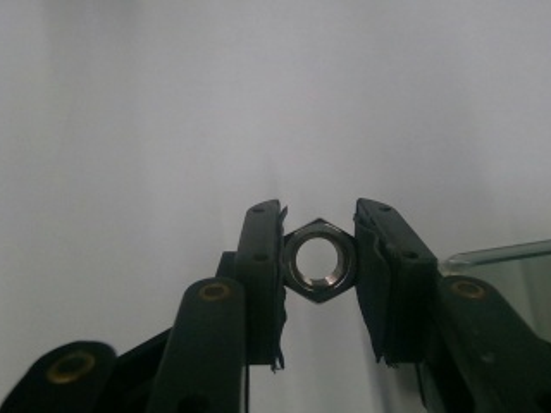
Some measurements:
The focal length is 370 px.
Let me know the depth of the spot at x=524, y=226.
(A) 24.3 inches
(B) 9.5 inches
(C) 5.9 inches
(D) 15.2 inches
C
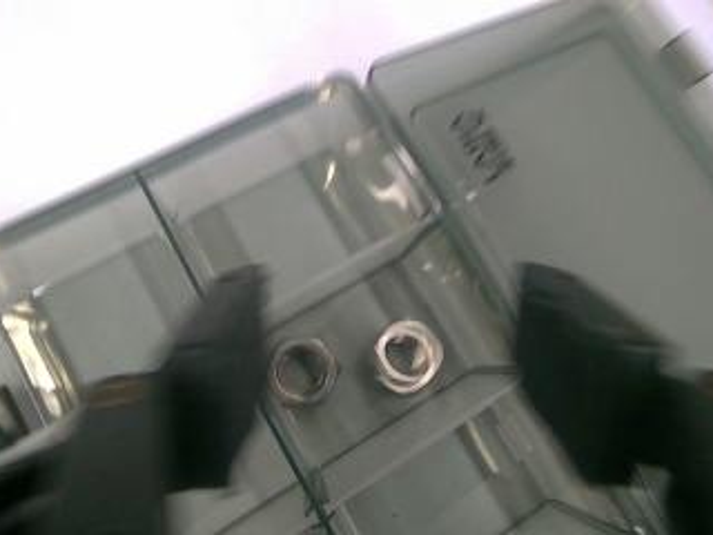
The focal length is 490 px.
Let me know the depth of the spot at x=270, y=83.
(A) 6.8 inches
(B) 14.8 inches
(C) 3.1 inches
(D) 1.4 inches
A
